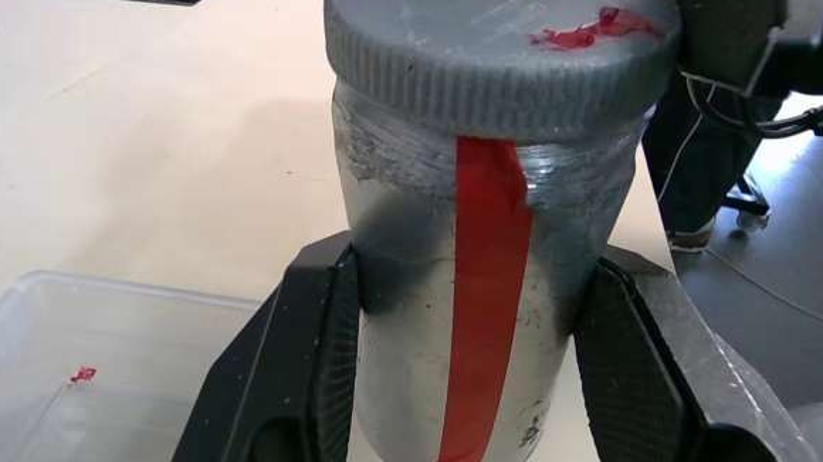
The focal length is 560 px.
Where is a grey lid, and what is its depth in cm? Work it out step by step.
Pixel: (449, 30)
Opposite edges: (326, 23), (675, 52)
Apparent size = √((675 - 326)² + (52 - 23)²) = 350 px
Physical size ≈ 4.1 cm
Distance = focal length × physical size / apparent size = 560 × 4.1 / 350 = 6.6 cm
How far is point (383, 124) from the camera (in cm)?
6.7
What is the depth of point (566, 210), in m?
0.068
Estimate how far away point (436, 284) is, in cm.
7.5
